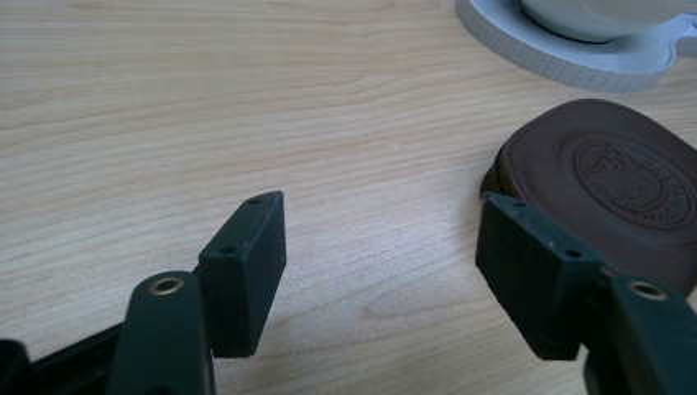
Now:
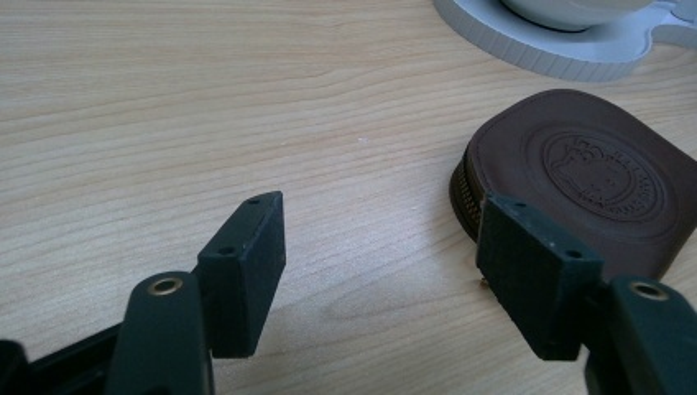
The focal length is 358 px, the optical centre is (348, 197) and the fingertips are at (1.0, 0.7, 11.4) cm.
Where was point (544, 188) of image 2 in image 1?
[578, 194]
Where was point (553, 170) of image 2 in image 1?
[585, 177]
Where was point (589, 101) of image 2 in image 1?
[618, 110]
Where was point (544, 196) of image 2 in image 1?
[578, 202]
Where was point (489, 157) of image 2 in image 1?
[522, 164]
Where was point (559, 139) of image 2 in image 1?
[590, 147]
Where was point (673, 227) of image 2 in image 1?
out of view
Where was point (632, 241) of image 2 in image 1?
[667, 248]
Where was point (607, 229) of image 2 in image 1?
[641, 236]
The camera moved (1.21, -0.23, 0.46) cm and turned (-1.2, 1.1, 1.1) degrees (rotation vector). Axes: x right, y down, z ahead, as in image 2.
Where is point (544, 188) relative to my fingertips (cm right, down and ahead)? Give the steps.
In image 1: (578, 194)
Lens distortion: small
Without the rotation = (578, 194) rotated by (1.2, -1.1, -1.1) degrees = (568, 182)
Parallax in x = 568 - 544 = 24 px
Pixels from centre = 568 - 348 = 220 px
Depth = (focal length * move right - pixels from centre * move ahead) / parallax = (358 * 1.21 - 220 * 0.46) / 24 = (433.18 - 101.2) / 24 = 331.98 / 24 = 13.8 cm
Right of the camera = (x - centre x) * depth / focal length = (544 - 348) * 13.8 / 358 = 7.6 cm
Down from the camera = (y - centre y) * depth / focal length = (188 - 197) * 13.8 / 358 = -0.3 cm
Offset = (right, down, depth) - fingertips = (7.6, -0.3, 13.8) - (1.0, 0.7, 11.4) = (6.6, -1.0, 2.4) cm
Is that point where the fingertips would close? no
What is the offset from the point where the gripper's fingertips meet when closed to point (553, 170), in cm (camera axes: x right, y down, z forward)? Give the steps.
In image 1: (585, 177)
Lens distortion: small
Without the rotation = (585, 177) rotated by (1.2, -1.1, -1.1) degrees = (575, 165)
Parallax in x = 575 - 553 = 22 px
Pixels from centre = 575 - 348 = 227 px
Depth = (focal length * move right - pixels from centre * move ahead) / parallax = (358 * 1.21 - 227 * 0.46) / 22 = (433.18 - 104.42) / 22 = 328.76 / 22 = 14.9 cm
Right of the camera = (x - centre x) * depth / focal length = (553 - 348) * 14.9 / 358 = 8.5 cm
Down from the camera = (y - centre y) * depth / focal length = (170 - 197) * 14.9 / 358 = -1.1 cm
Offset = (right, down, depth) - fingertips = (8.5, -1.1, 14.9) - (1.0, 0.7, 11.4) = (7.5, -1.8, 3.5) cm
Is that point where the fingertips would close? no
